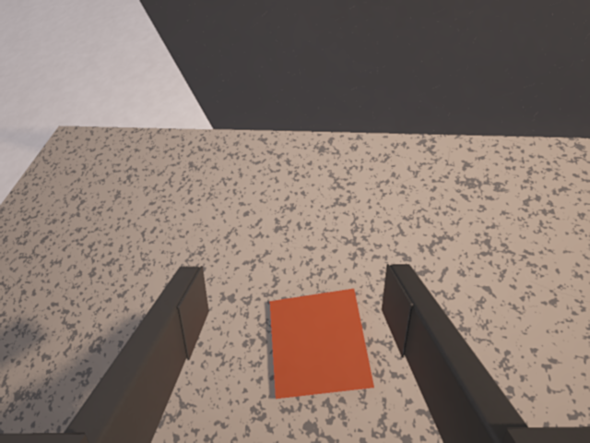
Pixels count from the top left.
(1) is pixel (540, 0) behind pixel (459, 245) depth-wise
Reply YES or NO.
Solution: YES
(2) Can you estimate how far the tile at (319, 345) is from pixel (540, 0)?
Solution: 22.2 inches
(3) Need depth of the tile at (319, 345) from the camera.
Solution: 8.6 inches
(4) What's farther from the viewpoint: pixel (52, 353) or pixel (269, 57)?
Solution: pixel (269, 57)
